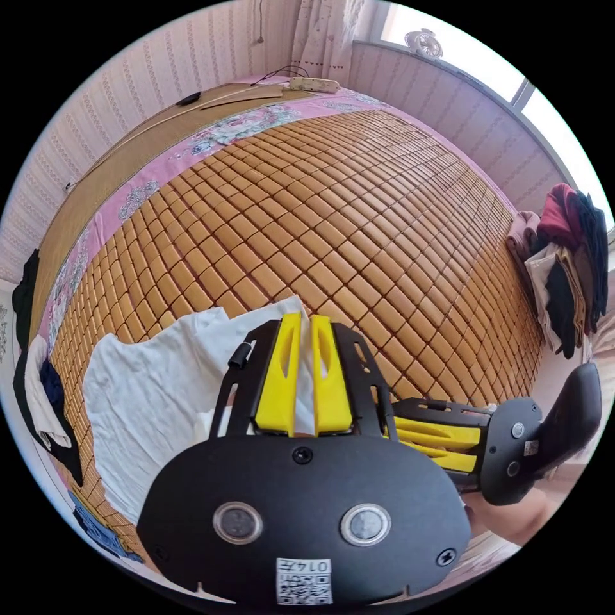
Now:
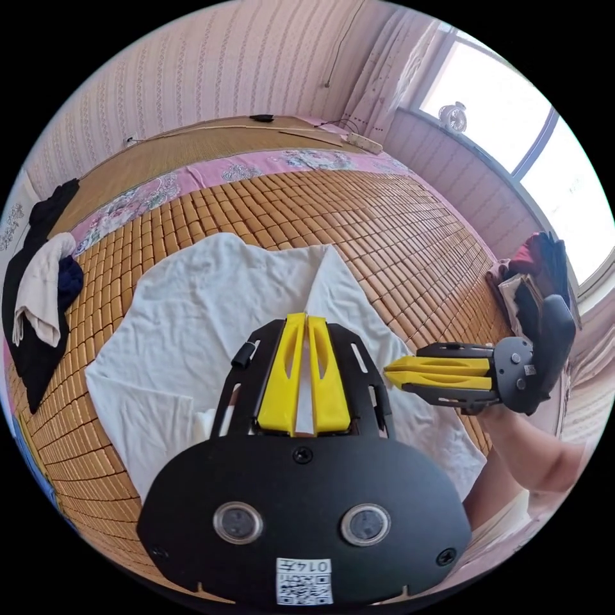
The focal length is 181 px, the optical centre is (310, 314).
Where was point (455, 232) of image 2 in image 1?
[459, 178]
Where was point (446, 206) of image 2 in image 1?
[440, 141]
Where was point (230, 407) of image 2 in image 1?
on the gripper
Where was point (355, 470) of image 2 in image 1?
on the gripper
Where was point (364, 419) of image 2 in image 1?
on the gripper
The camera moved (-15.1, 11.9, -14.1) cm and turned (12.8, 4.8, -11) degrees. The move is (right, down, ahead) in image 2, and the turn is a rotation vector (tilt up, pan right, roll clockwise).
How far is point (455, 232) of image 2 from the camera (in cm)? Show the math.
Same point in image 1: (459, 178)
Lens distortion: too large to triangulate
Depth by eye ≈ 49.8 cm
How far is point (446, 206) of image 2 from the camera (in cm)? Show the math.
Same point in image 1: (440, 141)
Lens distortion: too large to triangulate
Depth by eye ≈ 59.9 cm
